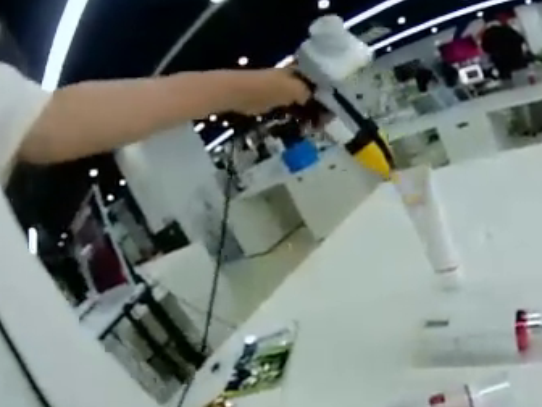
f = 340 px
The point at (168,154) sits 187 in from the camera.
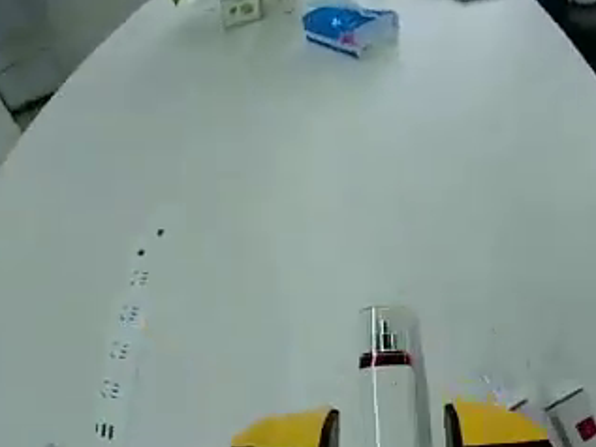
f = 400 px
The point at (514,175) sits 15 in from the camera.
